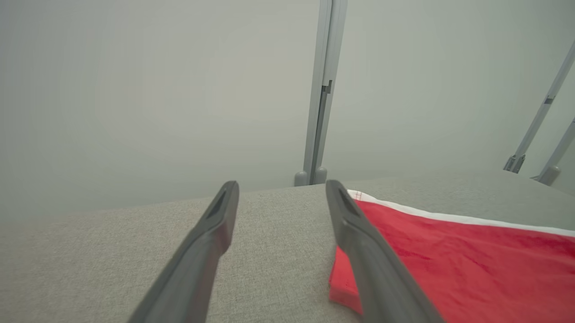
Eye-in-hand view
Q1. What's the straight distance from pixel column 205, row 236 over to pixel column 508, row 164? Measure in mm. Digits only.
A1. 1385

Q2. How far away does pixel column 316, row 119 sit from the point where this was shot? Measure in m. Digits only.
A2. 0.624

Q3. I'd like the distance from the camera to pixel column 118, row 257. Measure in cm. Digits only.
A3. 21.9

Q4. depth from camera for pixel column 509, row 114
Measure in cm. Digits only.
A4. 83.4

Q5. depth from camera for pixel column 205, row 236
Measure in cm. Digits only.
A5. 7.1

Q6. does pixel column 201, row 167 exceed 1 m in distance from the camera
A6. No.

